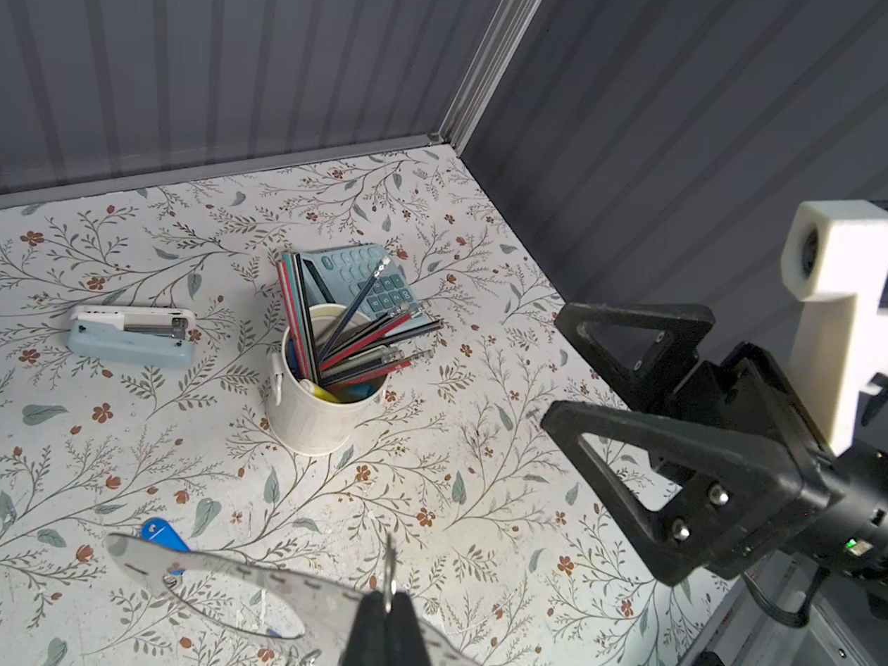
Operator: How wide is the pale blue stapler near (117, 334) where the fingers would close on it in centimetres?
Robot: 5.0cm
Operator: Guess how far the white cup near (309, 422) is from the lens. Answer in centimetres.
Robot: 40.7cm
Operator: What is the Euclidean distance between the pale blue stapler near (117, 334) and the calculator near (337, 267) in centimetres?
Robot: 24.1cm
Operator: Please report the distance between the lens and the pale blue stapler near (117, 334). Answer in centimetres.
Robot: 42.9cm
